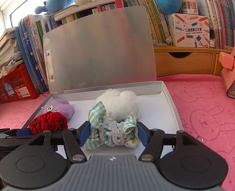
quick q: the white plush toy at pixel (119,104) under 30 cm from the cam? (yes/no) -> Yes.
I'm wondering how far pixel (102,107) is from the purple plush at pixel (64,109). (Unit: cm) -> 12.7 cm.
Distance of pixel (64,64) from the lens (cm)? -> 30.1 cm.
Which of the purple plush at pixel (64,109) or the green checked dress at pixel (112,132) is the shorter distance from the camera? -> The green checked dress.
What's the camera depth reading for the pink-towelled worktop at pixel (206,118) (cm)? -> 17.3 cm.
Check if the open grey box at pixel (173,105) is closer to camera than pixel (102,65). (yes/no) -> Yes.
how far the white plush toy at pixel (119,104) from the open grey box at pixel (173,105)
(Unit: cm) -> 8.7 cm.
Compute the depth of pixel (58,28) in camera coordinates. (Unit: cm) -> 26.8 cm.
